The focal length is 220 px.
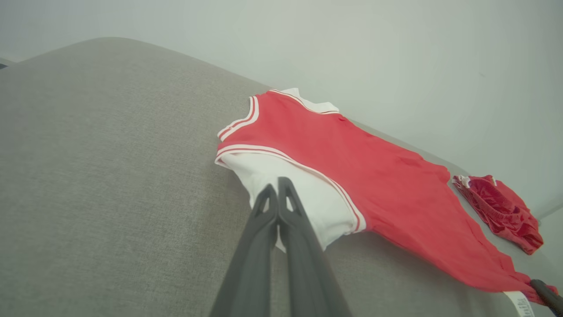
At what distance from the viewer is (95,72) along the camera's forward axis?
0.288 metres

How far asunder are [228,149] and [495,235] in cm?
52.0

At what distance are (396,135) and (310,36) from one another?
45.2cm

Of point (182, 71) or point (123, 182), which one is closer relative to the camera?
point (123, 182)

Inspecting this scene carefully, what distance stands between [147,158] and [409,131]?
32.01 inches

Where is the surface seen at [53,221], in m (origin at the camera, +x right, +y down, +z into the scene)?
(-0.173, 0.040, 0.158)

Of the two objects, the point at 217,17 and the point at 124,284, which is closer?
the point at 124,284

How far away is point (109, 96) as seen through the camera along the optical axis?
0.857ft

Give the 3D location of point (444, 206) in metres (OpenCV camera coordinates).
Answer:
(0.284, 0.064, 0.365)

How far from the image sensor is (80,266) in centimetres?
14.9

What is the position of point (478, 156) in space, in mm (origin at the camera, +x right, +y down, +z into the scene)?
(769, -47, 811)

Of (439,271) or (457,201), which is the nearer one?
(439,271)

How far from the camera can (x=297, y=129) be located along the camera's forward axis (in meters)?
0.346

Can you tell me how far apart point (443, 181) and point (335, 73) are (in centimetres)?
41.7

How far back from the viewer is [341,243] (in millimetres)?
244

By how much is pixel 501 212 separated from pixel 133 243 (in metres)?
0.594

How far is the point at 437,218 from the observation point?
0.330 m

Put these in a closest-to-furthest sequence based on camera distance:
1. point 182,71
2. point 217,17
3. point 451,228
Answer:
point 451,228
point 182,71
point 217,17

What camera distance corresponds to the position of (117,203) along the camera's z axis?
182 mm

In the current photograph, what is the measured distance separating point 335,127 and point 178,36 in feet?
1.731

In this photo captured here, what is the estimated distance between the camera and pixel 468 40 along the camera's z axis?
0.583 metres

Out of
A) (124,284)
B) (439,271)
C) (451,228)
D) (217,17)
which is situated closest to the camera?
(124,284)

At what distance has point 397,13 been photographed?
0.553 meters
